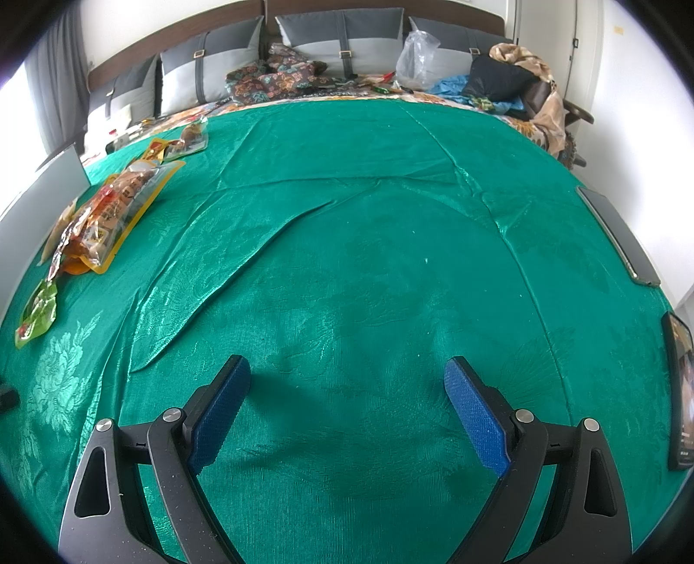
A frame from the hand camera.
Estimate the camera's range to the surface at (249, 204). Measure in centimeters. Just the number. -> 19.8
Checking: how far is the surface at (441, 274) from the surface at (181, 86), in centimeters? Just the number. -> 141.5
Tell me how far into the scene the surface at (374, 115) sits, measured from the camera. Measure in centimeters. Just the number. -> 35.1
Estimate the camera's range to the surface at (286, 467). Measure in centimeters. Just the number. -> 8.9
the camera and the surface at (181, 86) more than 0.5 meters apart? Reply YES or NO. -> YES.
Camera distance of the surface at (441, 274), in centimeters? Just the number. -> 15.0
